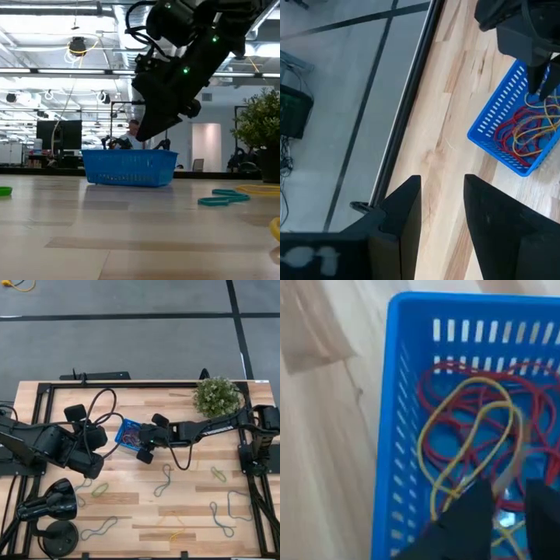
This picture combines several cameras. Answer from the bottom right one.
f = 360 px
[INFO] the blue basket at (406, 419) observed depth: 16.3 cm
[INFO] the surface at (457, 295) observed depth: 16.3 cm
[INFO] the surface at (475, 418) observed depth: 19.5 cm
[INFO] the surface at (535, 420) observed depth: 18.2 cm
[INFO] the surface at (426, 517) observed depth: 17.8 cm
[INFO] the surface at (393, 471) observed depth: 13.9 cm
